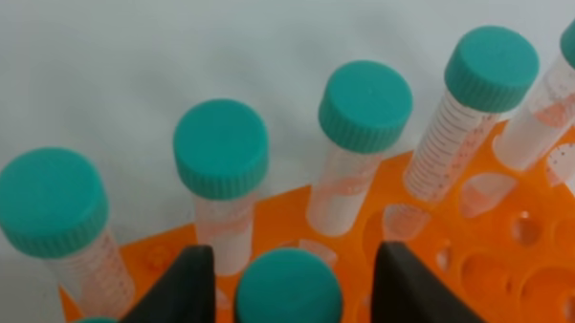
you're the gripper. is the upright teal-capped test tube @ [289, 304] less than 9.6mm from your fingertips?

no

